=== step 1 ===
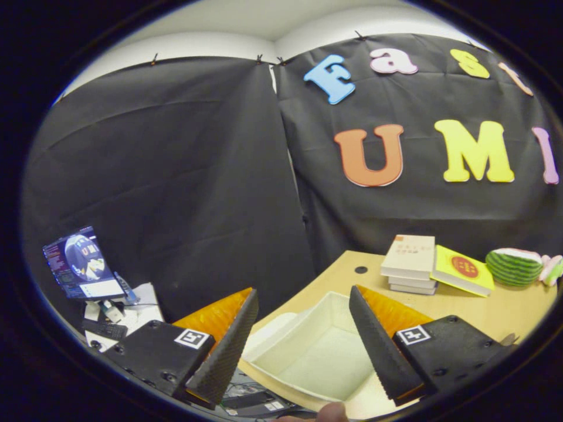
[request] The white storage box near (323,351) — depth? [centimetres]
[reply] approximately 31.8 centimetres
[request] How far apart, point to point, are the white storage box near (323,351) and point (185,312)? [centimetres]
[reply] approximately 73.0 centimetres
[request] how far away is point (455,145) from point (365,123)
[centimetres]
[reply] approximately 41.1 centimetres
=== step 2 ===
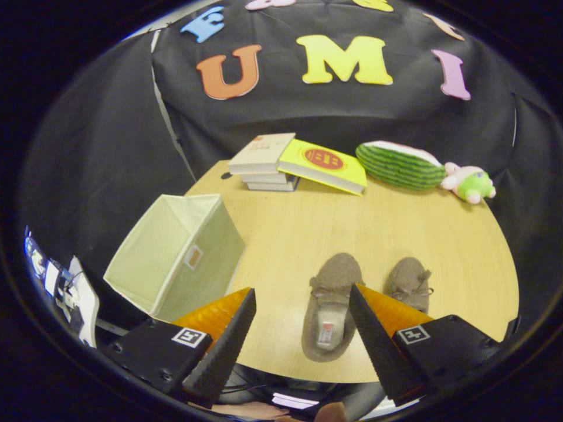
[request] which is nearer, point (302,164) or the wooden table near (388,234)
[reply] the wooden table near (388,234)
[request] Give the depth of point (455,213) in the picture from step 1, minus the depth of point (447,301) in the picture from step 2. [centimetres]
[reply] 31.0 centimetres
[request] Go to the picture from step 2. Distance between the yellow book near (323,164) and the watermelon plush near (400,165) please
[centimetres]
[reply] approximately 22.1 centimetres
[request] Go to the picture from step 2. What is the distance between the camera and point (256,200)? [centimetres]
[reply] approximately 57.9 centimetres
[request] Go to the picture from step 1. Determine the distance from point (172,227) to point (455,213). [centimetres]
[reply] approximately 116.3 centimetres
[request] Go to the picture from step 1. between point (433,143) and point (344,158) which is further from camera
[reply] point (344,158)
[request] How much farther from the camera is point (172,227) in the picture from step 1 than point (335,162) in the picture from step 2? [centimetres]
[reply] 17.8 centimetres
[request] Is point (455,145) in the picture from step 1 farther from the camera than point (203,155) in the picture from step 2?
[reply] no
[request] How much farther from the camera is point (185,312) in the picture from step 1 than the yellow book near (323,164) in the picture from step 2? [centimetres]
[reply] 20.4 centimetres
